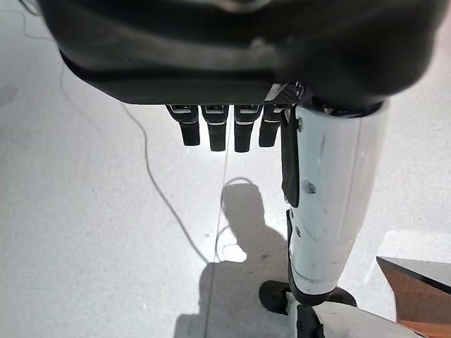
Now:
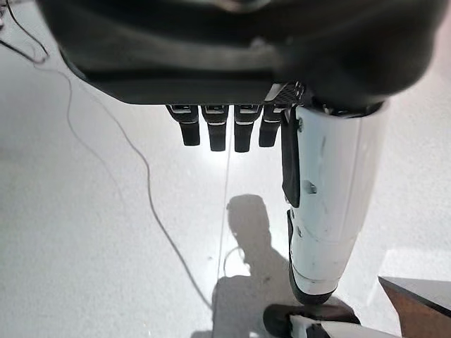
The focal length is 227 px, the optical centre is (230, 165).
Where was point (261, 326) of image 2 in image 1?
[257, 301]
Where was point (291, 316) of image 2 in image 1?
[287, 292]
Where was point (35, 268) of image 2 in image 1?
[29, 242]
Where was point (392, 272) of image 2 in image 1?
[390, 252]
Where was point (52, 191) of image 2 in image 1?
[45, 166]
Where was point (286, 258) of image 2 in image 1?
[284, 239]
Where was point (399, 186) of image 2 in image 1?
[402, 168]
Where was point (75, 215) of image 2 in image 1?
[70, 190]
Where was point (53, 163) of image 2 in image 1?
[46, 137]
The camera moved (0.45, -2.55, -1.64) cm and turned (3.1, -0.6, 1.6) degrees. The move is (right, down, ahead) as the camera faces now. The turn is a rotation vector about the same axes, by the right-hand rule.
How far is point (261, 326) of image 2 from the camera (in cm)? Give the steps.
Match in image 1: (257, 301)
Lens distortion: small
Without the rotation = (257, 301) rotated by (-3.1, 0.6, -1.6) degrees = (265, 318)
Parallax in y = 318 - 326 = -8 px, too small to triangulate
Estimated depth ~ 47.2 cm
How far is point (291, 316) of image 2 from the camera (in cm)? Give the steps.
Match in image 1: (287, 292)
Lens distortion: small
Without the rotation = (287, 292) rotated by (-3.1, 0.6, -1.6) degrees = (295, 307)
Parallax in y = 307 - 316 = -9 px, too small to triangulate
Estimated depth ~ 42.9 cm
